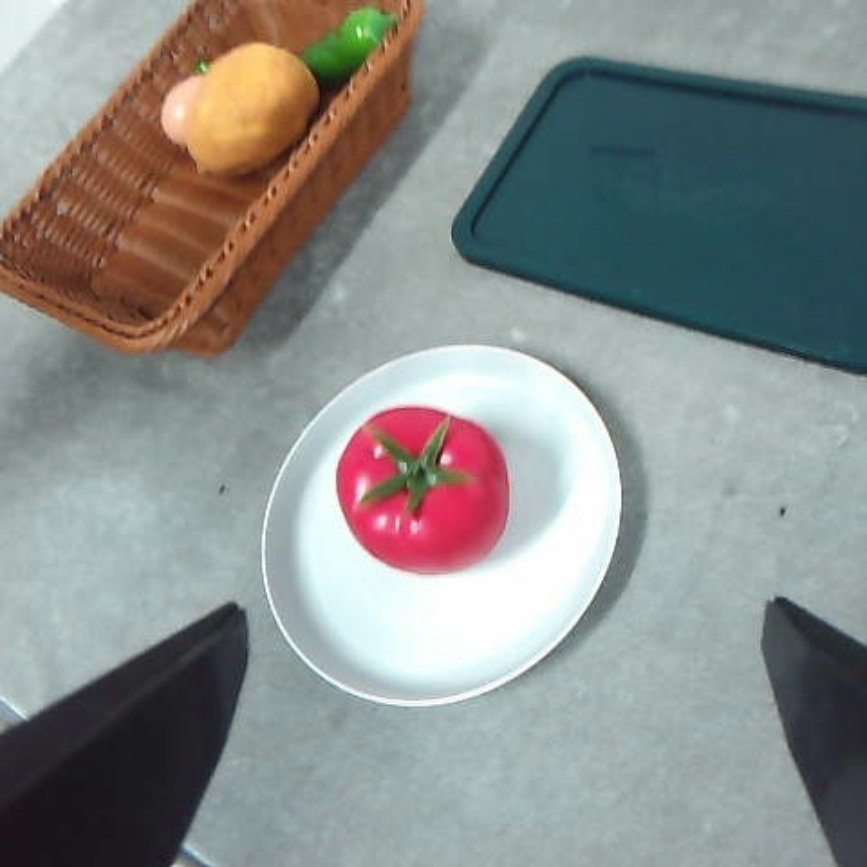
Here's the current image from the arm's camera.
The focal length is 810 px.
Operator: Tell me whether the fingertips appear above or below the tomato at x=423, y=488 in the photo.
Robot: In the photo, the fingertips are below the tomato at x=423, y=488.
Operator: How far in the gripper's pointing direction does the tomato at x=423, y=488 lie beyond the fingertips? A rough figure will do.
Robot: Around 220 millimetres forward.
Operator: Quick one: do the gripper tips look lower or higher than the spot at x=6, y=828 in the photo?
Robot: The gripper tips are higher in the photo.
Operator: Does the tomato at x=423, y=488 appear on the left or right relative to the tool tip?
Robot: left
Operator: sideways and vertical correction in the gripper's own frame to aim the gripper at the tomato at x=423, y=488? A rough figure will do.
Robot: It's 37 millimetres left and 81 millimetres down.
